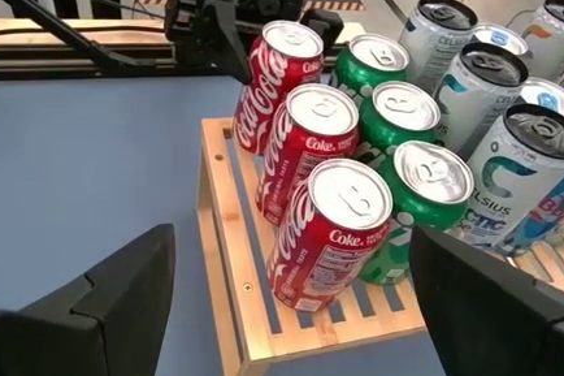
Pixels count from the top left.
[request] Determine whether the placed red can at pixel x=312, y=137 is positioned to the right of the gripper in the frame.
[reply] yes
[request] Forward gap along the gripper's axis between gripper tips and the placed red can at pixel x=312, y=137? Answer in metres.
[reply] 0.192 metres
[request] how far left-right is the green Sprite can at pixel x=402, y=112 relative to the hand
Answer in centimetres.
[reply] 9.9 centimetres to the right
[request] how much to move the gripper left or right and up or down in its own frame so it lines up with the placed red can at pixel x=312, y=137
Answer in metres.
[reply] 0.027 metres to the right, 0.026 metres down
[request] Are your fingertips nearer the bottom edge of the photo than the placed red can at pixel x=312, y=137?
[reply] yes
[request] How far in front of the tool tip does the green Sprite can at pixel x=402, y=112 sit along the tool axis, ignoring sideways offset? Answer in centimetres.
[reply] 22.3 centimetres
